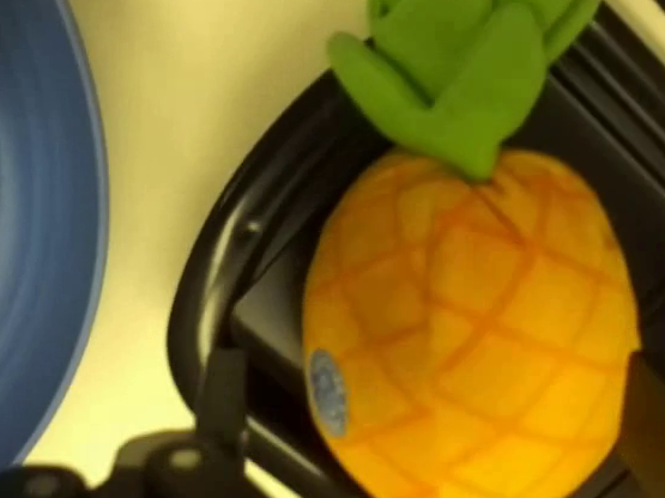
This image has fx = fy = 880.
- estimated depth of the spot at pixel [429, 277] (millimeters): 195
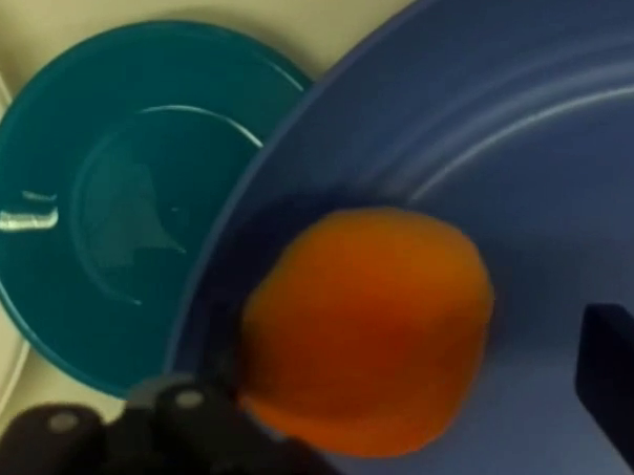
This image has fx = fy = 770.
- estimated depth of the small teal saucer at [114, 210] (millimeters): 201
